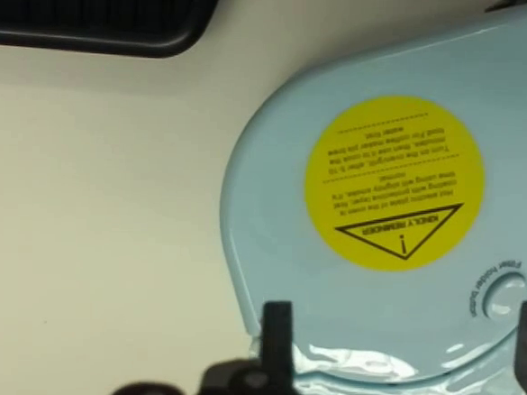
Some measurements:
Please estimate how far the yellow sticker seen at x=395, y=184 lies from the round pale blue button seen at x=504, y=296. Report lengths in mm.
60 mm
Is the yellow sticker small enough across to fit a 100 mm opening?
Yes
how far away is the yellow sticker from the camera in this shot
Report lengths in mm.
239 mm
